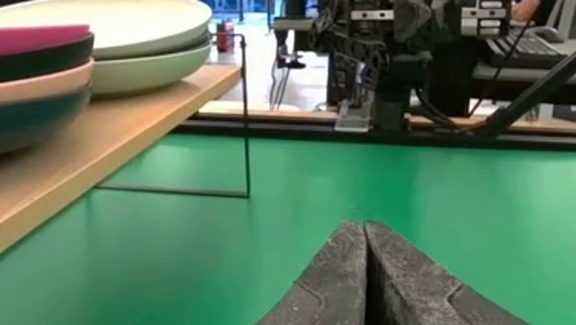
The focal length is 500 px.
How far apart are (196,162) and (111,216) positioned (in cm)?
16.4

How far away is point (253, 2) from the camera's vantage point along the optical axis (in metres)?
5.343

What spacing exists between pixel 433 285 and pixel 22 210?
0.652 ft

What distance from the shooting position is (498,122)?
721 millimetres

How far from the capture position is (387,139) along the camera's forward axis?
736 mm

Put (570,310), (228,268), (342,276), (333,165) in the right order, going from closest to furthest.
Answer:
(342,276) → (570,310) → (228,268) → (333,165)

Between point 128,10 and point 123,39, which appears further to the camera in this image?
point 128,10

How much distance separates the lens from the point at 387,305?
78 mm

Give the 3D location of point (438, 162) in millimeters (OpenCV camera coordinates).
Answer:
(204, 0, 663)

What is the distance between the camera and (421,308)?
66 mm

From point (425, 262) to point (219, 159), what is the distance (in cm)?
62.2

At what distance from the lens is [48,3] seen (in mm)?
475

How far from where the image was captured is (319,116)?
82.9 cm

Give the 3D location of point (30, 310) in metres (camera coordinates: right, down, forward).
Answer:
(-0.200, 0.115, 0.398)

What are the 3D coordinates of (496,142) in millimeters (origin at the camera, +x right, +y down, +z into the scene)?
(308, -29, 716)

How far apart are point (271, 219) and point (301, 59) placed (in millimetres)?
729

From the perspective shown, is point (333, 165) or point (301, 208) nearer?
point (301, 208)

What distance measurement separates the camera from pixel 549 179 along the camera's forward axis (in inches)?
23.81

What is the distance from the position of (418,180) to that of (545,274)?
0.709 feet

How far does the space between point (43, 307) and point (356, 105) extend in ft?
1.882

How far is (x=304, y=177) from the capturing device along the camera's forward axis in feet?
2.059

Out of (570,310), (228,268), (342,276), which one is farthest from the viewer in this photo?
(228,268)
